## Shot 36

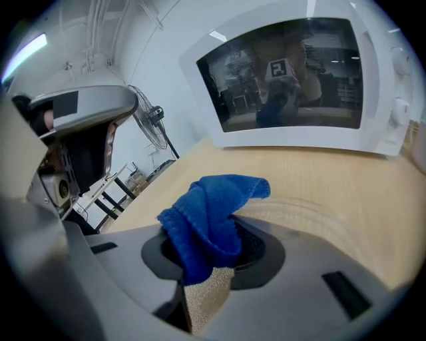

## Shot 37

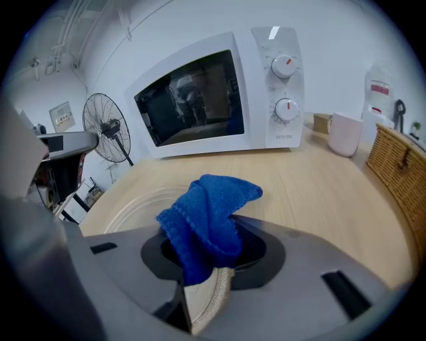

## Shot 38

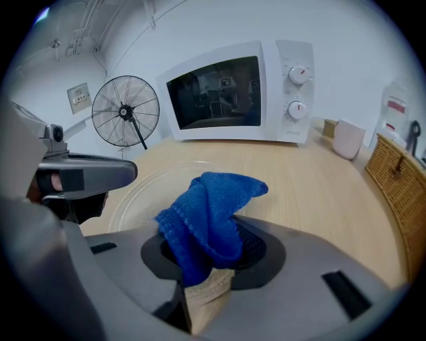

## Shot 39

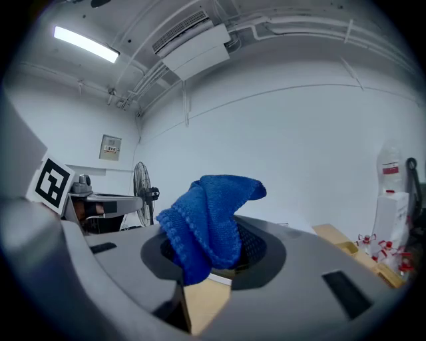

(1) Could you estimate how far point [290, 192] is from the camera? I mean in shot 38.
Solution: approx. 13.4 cm
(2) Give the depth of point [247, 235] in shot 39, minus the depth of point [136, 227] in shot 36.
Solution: -9.0 cm
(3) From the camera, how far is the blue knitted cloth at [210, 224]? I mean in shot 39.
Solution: approx. 8.1 cm
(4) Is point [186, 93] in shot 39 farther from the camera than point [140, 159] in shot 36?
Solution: no
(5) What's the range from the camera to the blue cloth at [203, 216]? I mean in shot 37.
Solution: approx. 8.4 cm
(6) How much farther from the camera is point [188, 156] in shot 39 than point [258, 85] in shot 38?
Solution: 120.1 cm
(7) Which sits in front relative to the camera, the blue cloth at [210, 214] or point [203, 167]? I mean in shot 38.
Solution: the blue cloth at [210, 214]
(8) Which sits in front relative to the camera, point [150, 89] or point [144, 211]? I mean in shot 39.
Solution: point [144, 211]
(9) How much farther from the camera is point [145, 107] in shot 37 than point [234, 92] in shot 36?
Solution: 6.1 cm
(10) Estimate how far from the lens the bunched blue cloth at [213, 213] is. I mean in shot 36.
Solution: approx. 9.2 cm
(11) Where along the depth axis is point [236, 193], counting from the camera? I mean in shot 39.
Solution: approx. 10.1 cm
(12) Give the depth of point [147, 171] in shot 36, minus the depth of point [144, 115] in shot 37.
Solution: 201.0 cm
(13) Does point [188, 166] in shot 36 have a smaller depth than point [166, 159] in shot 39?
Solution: yes
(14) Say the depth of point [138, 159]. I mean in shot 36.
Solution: approx. 209.2 cm
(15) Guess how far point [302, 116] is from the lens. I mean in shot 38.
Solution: approx. 16.8 cm
